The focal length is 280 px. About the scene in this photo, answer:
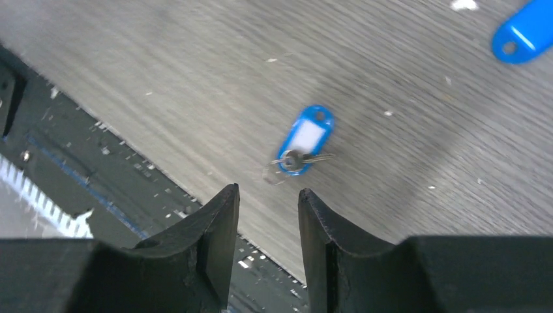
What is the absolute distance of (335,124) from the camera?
0.565ft

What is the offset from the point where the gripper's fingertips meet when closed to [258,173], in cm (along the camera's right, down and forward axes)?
(-0.7, -0.9, 4.6)

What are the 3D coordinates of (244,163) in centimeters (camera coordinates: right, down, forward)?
(-2.0, 0.2, 19.7)

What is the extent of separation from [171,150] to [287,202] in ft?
0.321

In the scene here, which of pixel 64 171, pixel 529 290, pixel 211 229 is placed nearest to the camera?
pixel 529 290

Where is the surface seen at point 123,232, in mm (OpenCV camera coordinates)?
(-131, 63, 245)

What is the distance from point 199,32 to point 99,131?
0.123m

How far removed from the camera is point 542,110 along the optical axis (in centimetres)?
13.8

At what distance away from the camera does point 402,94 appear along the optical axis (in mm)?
157

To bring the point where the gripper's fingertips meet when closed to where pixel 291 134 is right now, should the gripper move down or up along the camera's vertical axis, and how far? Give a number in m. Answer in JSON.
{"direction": "up", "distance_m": 0.035}

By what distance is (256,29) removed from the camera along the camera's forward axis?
177 mm

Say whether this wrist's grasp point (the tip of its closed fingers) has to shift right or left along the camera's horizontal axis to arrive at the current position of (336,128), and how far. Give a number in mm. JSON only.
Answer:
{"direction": "right", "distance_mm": 42}

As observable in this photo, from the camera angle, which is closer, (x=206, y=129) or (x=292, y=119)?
(x=292, y=119)

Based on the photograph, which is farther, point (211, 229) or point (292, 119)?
point (292, 119)

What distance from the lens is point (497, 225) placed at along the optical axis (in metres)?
0.154

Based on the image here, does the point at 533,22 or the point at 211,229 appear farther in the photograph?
the point at 533,22

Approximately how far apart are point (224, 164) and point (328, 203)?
0.078 m

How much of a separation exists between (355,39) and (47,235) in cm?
33.4

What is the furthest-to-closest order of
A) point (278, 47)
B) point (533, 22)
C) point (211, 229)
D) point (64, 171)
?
point (64, 171)
point (278, 47)
point (533, 22)
point (211, 229)

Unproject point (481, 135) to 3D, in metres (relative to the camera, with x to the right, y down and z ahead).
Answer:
(0.111, -0.013, 0.148)

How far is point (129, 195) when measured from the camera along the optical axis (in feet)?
0.781

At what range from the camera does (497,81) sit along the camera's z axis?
5.59 inches

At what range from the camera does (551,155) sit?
0.461 feet

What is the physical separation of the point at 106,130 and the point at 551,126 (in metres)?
0.292

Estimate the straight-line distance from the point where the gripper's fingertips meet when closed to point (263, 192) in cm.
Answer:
4.8

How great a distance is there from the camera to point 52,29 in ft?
0.758

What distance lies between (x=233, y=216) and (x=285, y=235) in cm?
7.8
